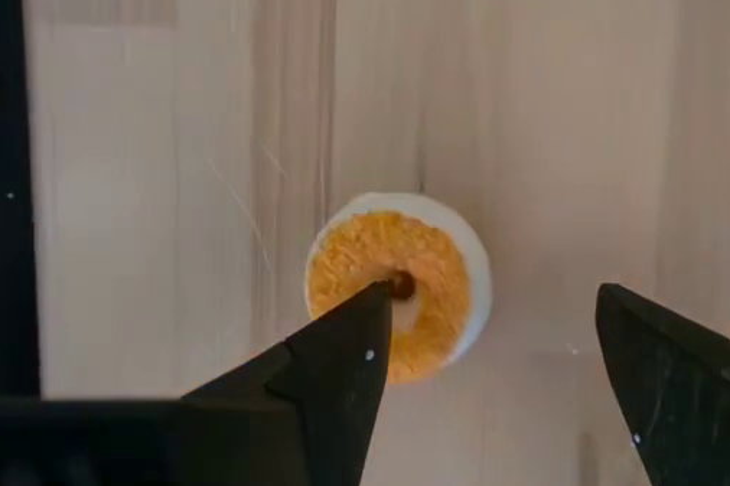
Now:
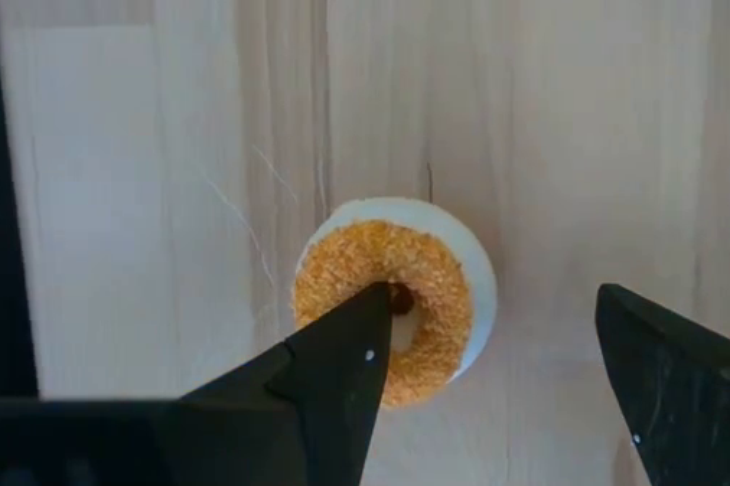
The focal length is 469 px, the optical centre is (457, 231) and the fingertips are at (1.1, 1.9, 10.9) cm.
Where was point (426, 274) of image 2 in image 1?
[432, 263]
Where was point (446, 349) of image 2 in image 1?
[444, 334]
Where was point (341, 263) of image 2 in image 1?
[356, 247]
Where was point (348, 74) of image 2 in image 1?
[351, 78]
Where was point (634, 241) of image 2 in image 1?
[608, 240]
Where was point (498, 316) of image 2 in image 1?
[493, 306]
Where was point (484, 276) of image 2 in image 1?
[481, 268]
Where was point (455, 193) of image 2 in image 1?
[449, 191]
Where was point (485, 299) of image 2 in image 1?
[482, 290]
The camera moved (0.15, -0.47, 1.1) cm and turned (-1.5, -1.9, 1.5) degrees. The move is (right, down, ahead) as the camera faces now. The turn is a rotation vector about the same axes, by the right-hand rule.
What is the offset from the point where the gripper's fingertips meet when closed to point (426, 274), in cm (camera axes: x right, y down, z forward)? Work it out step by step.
Match in image 1: (432, 263)
Lens distortion: small
With the camera's turn undone = (432, 263) rotated by (1.5, 1.9, -1.5) degrees = (448, 251)
Disparity in y = 251 − 274 = -23 px
Pixels from centre = 251 − 231 = 20 px
Depth = (focal length × move down − pixels from centre × move ahead) ÷ disparity = (469 × (-0.47) − 20 × 1.1) ÷ (-23) = (-220.43 − 22) ÷ (-23) = -242.43 ÷ (-23) = 10.5 cm
Right of the camera = (x − centre x) × depth ÷ focal length = (426 − 457) × 10.5 ÷ 469 = -0.7 cm
Down from the camera = (y − centre y) × depth ÷ focal length = (274 − 231) × 10.5 ÷ 469 = 1.0 cm
From the fingertips = (right, down, depth) − fingertips = (-0.7, 1.0, 10.5) − (1.1, 1.9, 10.9) = (-1.8, -0.9, -0.4) cm
Would closing now pinch that exact spot? yes
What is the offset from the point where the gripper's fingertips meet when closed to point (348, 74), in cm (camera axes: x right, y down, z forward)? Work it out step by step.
Match in image 1: (351, 78)
Lens distortion: small
With the camera's turn undone = (351, 78) rotated by (1.5, 1.9, -1.5) degrees = (362, 68)
Disparity in x = 362 − 348 = 14 px
Pixels from centre = 362 − 457 = -95 px
Depth = (focal length × move right − pixels from centre × move ahead) ÷ disparity = (469 × 0.15 − (-95) × 1.1) ÷ 14 = (70.35 − (-104.5)) ÷ 14 = 174.85 ÷ 14 = 12.5 cm
Right of the camera = (x − centre x) × depth ÷ focal length = (348 − 457) × 12.5 ÷ 469 = -2.9 cm
Down from the camera = (y − centre y) × depth ÷ focal length = (74 − 231) × 12.5 ÷ 469 = -4.2 cm
From the fingertips = (right, down, depth) − fingertips = (-2.9, -4.2, 12.5) − (1.1, 1.9, 10.9) = (-4.0, -6.1, 1.6) cm
Would closing now pinch that exact spot? no
